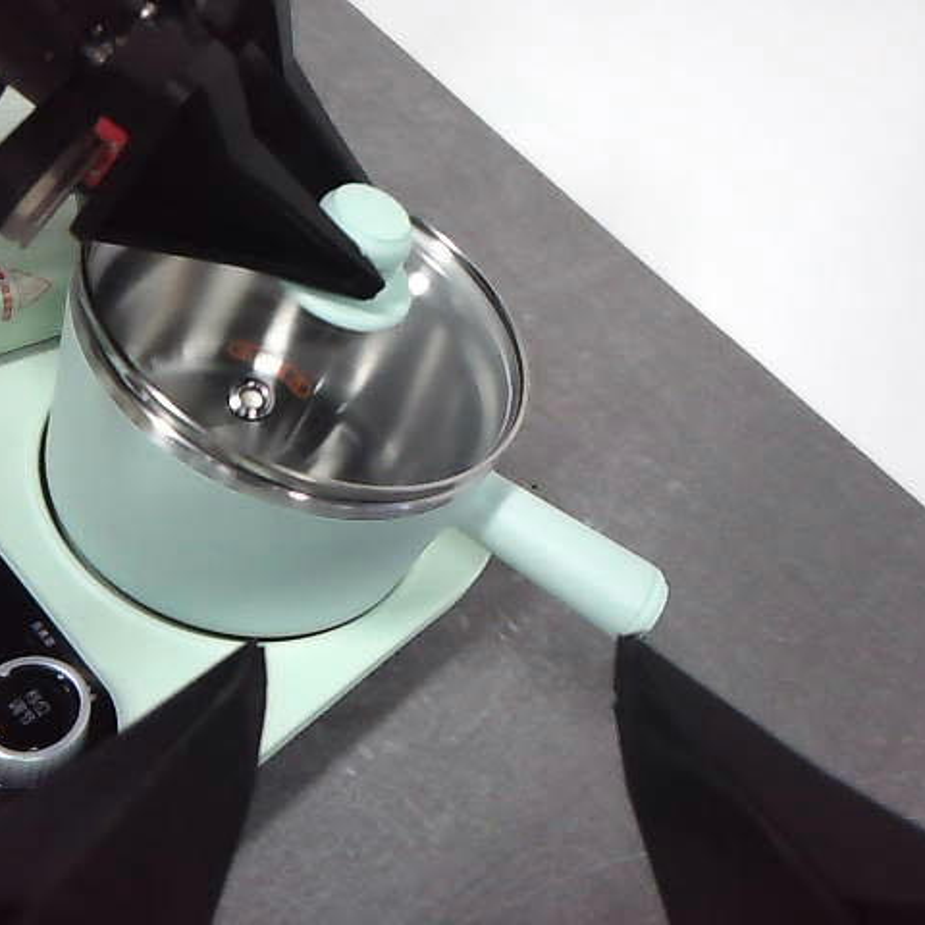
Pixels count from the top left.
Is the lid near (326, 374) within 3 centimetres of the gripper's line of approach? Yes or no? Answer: no
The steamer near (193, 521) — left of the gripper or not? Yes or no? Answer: yes
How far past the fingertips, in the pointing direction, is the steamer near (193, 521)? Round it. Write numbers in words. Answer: fourteen centimetres
